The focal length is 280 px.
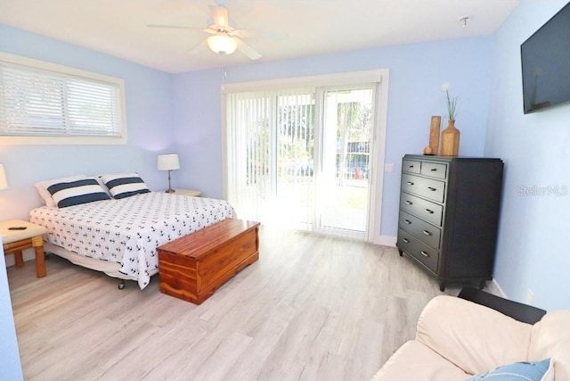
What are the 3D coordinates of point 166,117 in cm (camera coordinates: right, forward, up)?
(-207, 486, 127)

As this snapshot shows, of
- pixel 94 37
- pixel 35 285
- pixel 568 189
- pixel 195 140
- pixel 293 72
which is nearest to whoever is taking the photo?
pixel 568 189

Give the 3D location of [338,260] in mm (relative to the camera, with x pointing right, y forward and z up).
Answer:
(631, 3273, -814)

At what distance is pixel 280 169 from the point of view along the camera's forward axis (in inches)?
171

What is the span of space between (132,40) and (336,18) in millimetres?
2385

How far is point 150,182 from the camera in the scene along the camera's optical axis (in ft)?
15.4

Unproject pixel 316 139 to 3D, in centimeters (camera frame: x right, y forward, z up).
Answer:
(45, 397, 72)

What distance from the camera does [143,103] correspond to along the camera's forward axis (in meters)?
4.43

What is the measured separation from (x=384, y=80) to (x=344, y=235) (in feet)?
6.96

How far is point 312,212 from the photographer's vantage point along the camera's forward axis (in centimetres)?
420

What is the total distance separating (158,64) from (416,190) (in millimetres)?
4112

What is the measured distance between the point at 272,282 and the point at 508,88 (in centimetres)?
283

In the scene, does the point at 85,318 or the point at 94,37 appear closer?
the point at 85,318

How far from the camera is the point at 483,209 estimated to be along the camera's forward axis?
247cm

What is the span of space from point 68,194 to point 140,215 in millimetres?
1076

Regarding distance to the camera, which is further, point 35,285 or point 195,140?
point 195,140

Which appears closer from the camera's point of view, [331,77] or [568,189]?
[568,189]

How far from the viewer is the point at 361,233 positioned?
393cm

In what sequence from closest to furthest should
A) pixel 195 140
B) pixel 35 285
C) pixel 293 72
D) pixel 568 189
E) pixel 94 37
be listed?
pixel 568 189 < pixel 35 285 < pixel 94 37 < pixel 293 72 < pixel 195 140

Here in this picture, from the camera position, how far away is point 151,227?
98.9 inches

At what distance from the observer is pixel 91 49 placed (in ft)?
11.9

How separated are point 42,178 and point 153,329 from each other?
257cm

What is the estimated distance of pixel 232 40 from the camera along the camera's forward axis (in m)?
2.31
